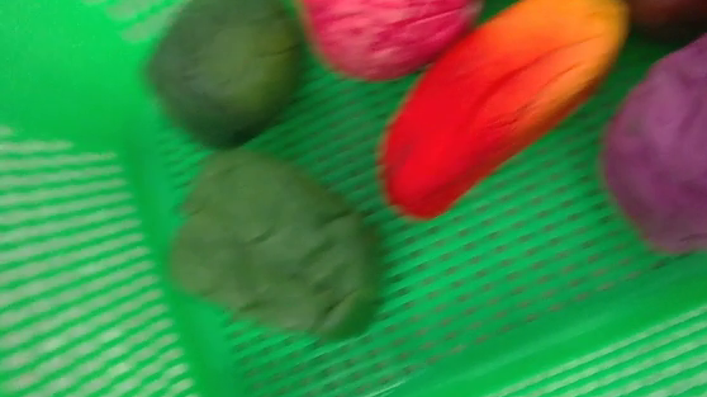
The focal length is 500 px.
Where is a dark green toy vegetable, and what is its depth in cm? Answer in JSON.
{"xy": [271, 246], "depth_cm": 17.9}
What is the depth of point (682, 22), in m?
0.182
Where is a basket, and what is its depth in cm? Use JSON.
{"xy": [665, 363], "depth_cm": 16.2}
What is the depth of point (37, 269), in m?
0.183
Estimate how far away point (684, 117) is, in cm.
15.4
